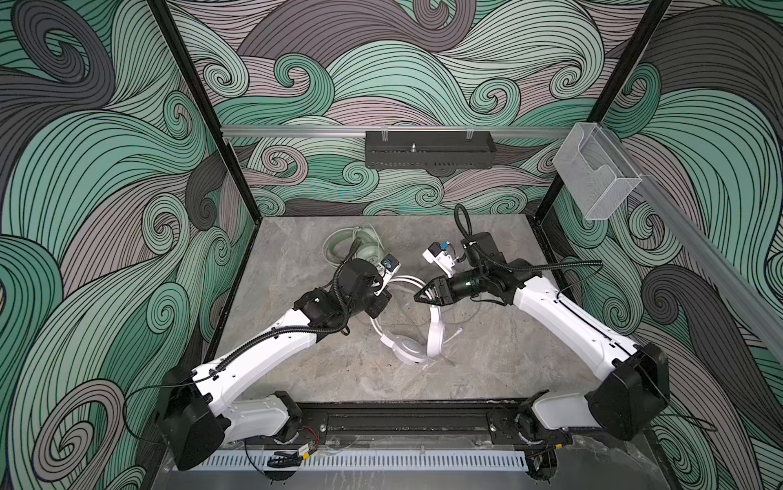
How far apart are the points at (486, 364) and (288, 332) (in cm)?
62.0
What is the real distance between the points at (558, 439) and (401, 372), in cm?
41.2
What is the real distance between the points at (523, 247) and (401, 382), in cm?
69.9
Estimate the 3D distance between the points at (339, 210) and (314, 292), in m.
0.737
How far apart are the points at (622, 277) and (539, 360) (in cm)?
34.1
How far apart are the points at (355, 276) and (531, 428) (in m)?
0.519
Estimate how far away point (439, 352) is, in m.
0.697
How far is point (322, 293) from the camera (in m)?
0.571
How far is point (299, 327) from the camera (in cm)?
49.7
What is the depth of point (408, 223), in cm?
123.5
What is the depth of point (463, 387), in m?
0.819
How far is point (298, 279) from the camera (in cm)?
105.3
